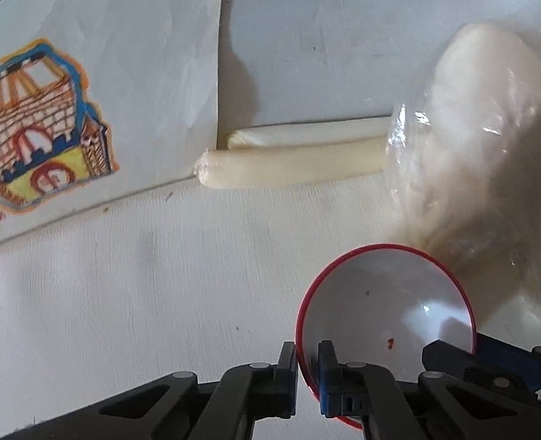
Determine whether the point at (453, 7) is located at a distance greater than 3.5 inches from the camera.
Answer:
Yes
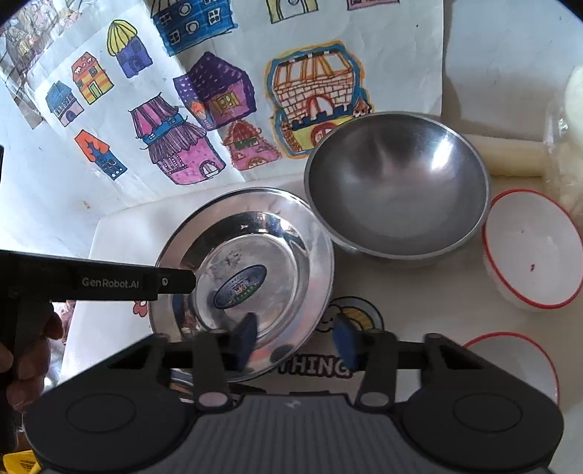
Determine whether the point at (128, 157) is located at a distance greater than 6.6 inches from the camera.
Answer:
Yes
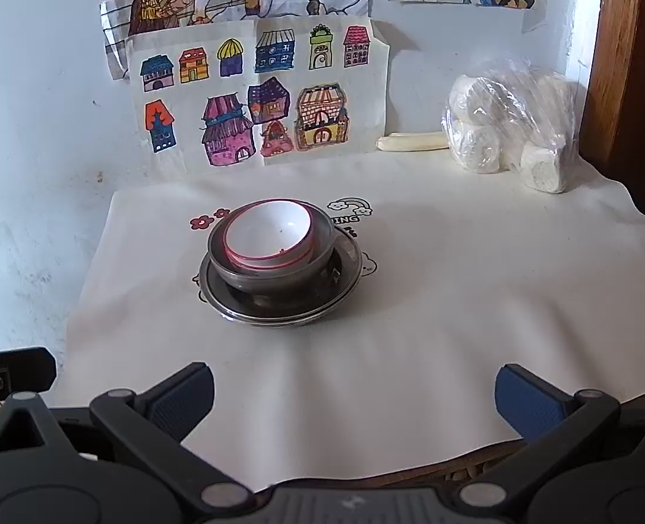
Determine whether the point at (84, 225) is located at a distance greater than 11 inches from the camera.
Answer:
Yes
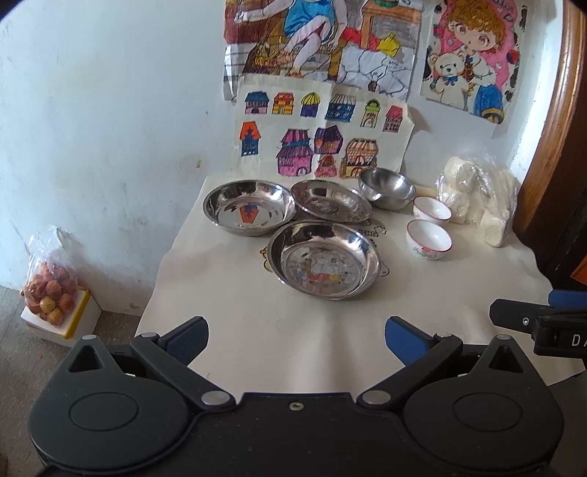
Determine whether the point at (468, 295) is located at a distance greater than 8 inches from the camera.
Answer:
Yes
